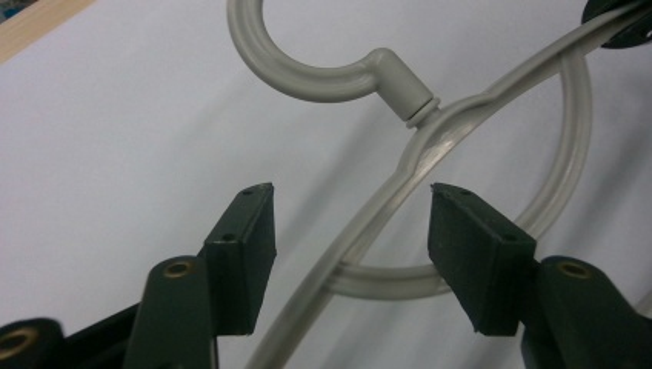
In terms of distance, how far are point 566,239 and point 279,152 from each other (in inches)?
6.41

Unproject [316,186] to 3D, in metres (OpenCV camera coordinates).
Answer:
(-0.006, 0.001, 0.191)

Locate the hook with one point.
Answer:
[308,69]

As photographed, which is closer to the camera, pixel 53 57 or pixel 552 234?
pixel 552 234

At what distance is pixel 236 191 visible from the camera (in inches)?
7.54

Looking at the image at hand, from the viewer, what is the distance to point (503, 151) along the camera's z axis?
19.7 cm

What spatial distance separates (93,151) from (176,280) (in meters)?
0.194

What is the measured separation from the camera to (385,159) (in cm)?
19.8

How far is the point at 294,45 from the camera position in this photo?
248 millimetres

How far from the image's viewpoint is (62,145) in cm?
21.3

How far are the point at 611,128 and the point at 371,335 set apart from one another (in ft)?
0.625

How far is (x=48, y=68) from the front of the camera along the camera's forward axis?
0.247 meters

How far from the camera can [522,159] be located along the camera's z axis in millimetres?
194

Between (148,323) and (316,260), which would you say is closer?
(148,323)

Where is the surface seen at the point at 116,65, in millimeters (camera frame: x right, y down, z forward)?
(-156, -89, 245)

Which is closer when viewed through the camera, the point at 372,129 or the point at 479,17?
the point at 372,129

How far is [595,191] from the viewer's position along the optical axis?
0.182 meters

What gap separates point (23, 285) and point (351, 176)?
0.593 feet
